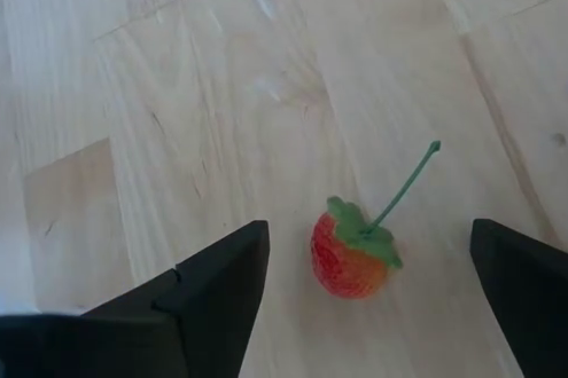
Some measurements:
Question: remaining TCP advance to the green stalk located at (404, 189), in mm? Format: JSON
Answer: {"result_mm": 6}

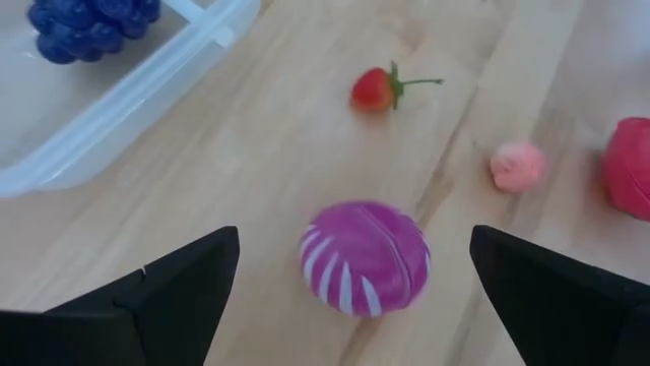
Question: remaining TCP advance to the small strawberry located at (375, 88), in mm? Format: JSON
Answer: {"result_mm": 96}

